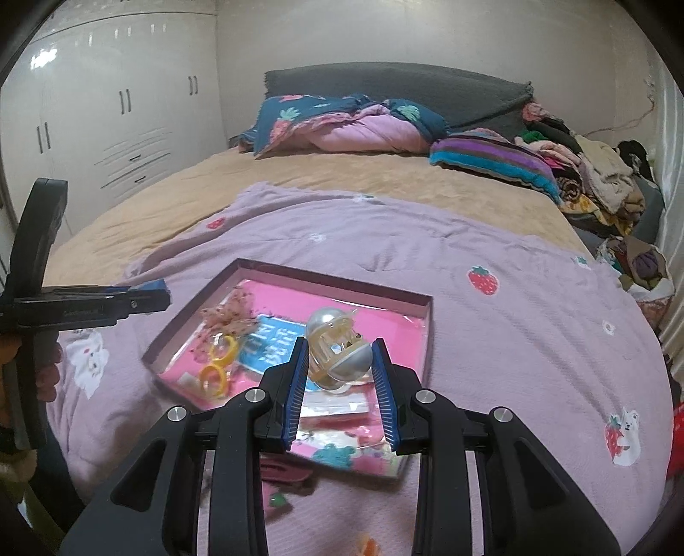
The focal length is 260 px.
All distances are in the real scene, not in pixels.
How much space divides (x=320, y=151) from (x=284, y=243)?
96.4 centimetres

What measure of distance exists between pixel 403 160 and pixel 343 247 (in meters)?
0.827

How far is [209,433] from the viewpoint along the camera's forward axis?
0.061 meters

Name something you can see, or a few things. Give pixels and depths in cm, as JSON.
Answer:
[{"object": "pearl clip", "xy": [338, 349], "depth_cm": 11.9}]

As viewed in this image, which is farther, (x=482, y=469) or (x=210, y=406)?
(x=210, y=406)

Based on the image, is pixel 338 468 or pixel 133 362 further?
pixel 133 362

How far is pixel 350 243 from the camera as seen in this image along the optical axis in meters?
0.484

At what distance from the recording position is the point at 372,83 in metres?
1.564

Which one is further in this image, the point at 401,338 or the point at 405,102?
the point at 405,102

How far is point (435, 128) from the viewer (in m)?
1.054

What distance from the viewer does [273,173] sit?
97.1 cm

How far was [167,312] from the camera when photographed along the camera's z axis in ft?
1.153

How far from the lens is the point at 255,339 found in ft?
1.031

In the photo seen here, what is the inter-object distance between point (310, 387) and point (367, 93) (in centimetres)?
204.7

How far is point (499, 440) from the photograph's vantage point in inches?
1.99

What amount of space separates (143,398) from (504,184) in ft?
4.128

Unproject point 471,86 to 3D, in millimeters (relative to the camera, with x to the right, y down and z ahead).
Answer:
(948, -1398, 1322)

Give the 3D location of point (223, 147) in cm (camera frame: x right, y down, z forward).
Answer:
(-130.1, -149.4, 245.7)
